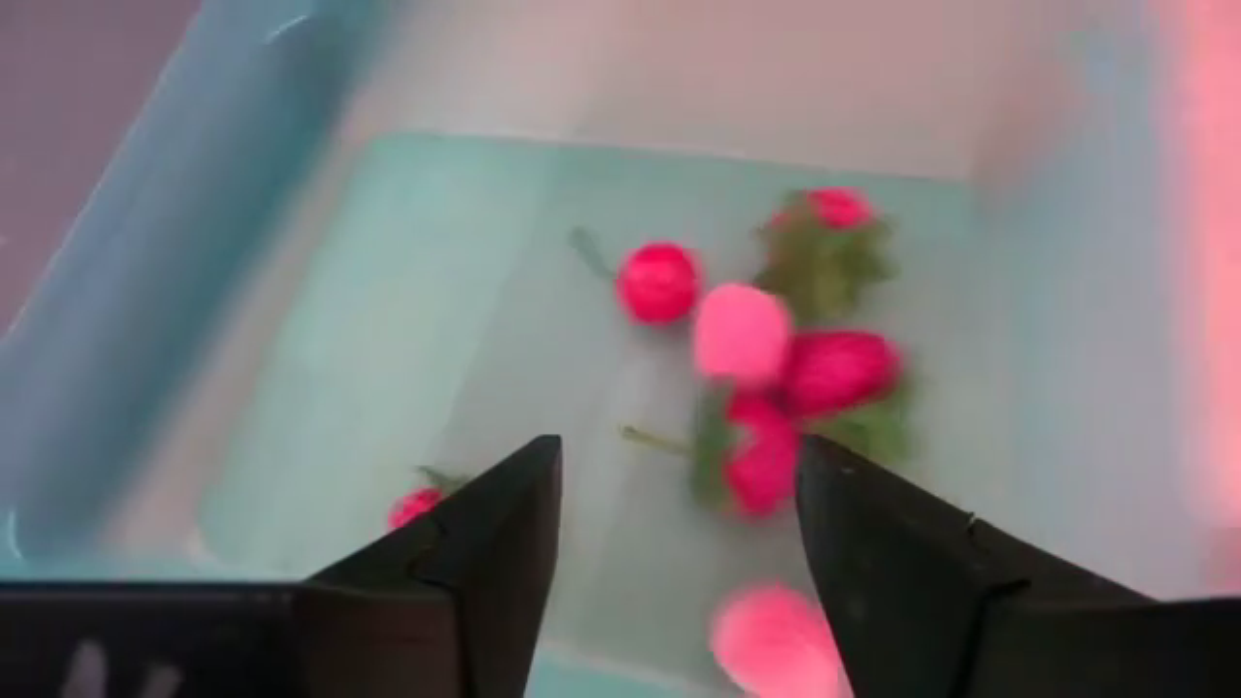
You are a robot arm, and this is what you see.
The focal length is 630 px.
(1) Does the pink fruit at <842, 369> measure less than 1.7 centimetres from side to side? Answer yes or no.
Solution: no
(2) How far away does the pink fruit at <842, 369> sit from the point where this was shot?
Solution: Close to 15.7 centimetres.
